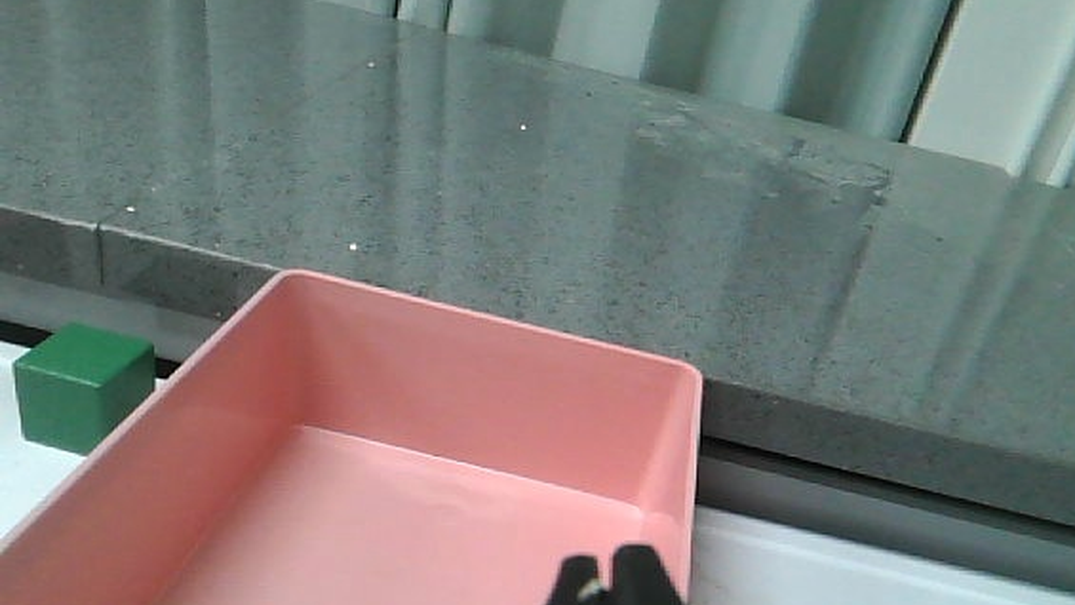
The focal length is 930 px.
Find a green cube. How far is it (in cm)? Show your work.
Pixel: (86, 377)
Edge pixels: (65, 448), (95, 330)
Size in the image = √((95 − 65)² + (448 − 330)²) = 122 px
Real size ≈ 6.6 cm
Distance = focal length × real size / size in the image = 930 × 6.6 / 122 = 50.3 cm
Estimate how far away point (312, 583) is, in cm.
45.9
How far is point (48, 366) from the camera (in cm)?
49.2
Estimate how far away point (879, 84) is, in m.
1.105
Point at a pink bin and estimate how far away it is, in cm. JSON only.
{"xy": [276, 588], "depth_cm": 45.2}
